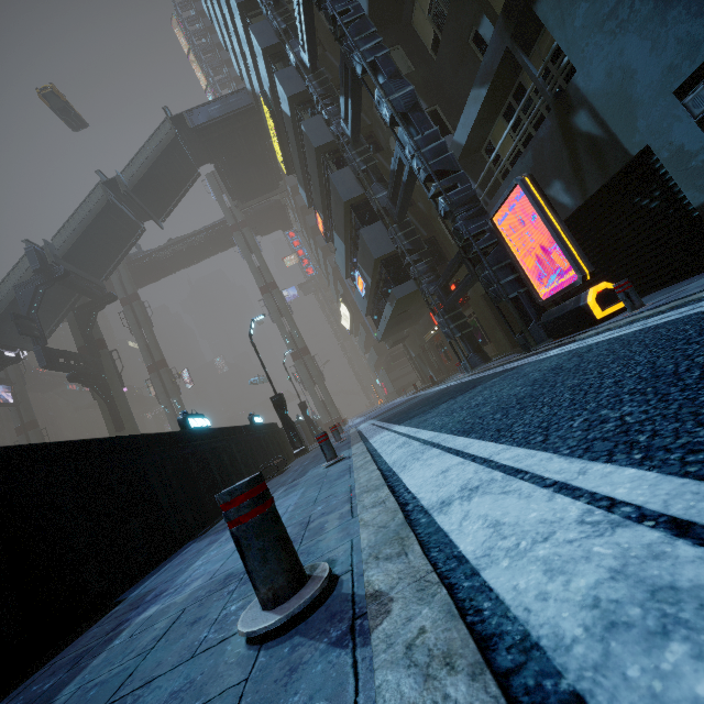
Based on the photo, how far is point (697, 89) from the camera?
5.40 meters

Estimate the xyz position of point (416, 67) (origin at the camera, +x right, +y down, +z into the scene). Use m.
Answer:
(2.42, -10.69, 13.23)

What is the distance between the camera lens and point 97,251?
1113 inches

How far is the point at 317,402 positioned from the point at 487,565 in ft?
129

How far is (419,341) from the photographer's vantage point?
25453mm

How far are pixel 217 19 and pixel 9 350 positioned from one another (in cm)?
2894

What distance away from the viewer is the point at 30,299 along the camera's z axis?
24.5 metres

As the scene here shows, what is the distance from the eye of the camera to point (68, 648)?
2.88 metres

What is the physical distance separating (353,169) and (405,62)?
13.7 feet

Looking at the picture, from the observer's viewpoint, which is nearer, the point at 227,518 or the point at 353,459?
the point at 227,518

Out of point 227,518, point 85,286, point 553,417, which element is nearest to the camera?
point 227,518

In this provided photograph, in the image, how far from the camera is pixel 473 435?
3164mm

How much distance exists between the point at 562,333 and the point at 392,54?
12784mm

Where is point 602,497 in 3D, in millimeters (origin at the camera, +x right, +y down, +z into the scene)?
(882, 514, 1240)

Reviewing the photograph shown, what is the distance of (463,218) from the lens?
934 centimetres

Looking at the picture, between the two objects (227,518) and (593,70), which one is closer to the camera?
(227,518)

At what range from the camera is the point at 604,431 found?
5.88 feet

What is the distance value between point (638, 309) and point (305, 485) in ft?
19.9

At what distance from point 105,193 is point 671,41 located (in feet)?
104

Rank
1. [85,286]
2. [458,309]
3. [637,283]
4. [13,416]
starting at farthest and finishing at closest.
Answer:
[13,416] → [85,286] → [458,309] → [637,283]

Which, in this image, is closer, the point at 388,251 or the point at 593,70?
the point at 593,70

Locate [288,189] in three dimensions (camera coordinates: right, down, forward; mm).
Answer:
(-8238, -21131, 45844)

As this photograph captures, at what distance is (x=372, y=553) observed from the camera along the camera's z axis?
1681 mm
